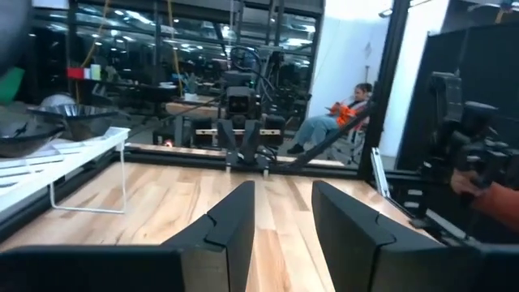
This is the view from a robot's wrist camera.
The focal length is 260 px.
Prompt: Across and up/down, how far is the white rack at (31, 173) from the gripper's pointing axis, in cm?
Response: Left 23.9cm; down 5.5cm.

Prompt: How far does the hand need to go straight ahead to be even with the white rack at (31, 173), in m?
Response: Approximately 0.137m.

